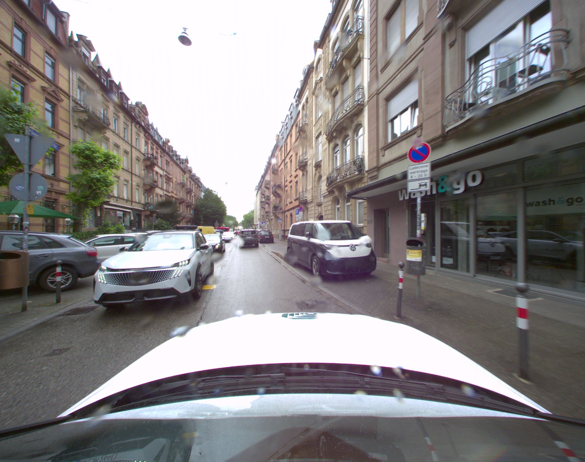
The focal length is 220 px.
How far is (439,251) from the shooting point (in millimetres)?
8009

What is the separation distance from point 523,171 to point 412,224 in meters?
3.16

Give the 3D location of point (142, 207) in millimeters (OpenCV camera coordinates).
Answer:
(-22112, -3182, 31311)

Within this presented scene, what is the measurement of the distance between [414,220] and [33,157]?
34.4 feet

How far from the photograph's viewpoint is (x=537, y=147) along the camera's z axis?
168 inches

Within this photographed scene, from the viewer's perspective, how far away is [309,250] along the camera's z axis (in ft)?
24.4

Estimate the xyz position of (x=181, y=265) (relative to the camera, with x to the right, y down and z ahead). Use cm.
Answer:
(-240, 75, 458)

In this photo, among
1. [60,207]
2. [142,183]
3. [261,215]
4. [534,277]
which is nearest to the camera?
[534,277]

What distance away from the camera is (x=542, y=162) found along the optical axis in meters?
5.18

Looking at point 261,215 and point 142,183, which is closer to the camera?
point 142,183

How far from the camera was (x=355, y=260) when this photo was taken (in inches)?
255

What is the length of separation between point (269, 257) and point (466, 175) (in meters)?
9.74

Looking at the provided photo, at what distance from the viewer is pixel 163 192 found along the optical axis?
39625 mm

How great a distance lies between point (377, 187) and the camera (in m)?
8.15

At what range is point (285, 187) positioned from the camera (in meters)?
31.3

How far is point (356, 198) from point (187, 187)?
57.5m

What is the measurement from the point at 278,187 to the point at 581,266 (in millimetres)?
30317

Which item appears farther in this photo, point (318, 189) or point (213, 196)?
point (213, 196)

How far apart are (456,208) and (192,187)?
6825 centimetres

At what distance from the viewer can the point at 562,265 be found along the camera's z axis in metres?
4.14

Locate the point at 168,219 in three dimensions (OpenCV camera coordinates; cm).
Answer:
(-1929, -151, 3304)

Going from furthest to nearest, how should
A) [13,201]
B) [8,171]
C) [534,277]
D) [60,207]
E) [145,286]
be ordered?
[60,207] > [13,201] > [8,171] > [534,277] > [145,286]

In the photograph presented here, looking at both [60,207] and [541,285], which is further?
[60,207]
